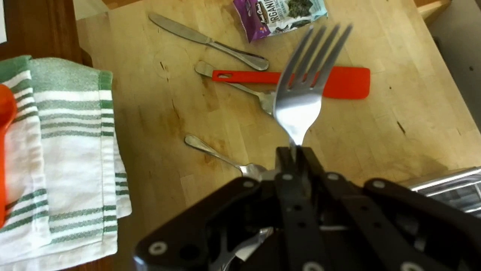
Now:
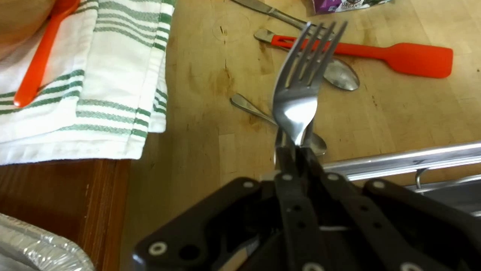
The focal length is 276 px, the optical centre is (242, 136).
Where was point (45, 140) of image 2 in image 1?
[29, 259]
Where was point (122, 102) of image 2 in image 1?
[88, 206]
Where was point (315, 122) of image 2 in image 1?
[262, 153]
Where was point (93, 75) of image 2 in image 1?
[54, 188]
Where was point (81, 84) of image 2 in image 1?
[46, 202]
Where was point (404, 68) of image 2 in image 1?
[330, 93]
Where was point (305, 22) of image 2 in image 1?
[242, 51]
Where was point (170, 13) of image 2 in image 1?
[110, 97]
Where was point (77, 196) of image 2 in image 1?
out of view
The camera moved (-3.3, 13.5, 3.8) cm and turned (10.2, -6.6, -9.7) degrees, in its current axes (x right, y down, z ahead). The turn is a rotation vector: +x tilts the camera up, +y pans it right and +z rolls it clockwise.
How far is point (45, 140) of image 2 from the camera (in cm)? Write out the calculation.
Match in image 1: (29, 259)
Lens distortion: small
Without the rotation = (29, 259) rotated by (-10.2, 6.6, 9.7) degrees = (39, 273)
Parallax in y = 273 − 140 = 133 px
Pixels from centre = 273 − 136 = 137 px
Depth = (focal length × move down − pixels from centre × move ahead) ÷ parallax = (276 × 13.5 − 137 × 3.8) ÷ 133 = (3726 − 520.6) ÷ 133 = 3205.4 ÷ 133 = 24.1 cm
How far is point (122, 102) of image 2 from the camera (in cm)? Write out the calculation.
Match in image 1: (88, 206)
Lens distortion: small
Without the rotation = (88, 206) rotated by (-10.2, 6.6, 9.7) degrees = (107, 230)
Parallax in y = 230 − 102 = 128 px
Pixels from centre = 230 − 136 = 94 px
Depth = (focal length × move down − pixels from centre × move ahead) ÷ parallax = (276 × 13.5 − 94 × 3.8) ÷ 128 = (3726 − 357.2) ÷ 128 = 3368.8 ÷ 128 = 26.3 cm
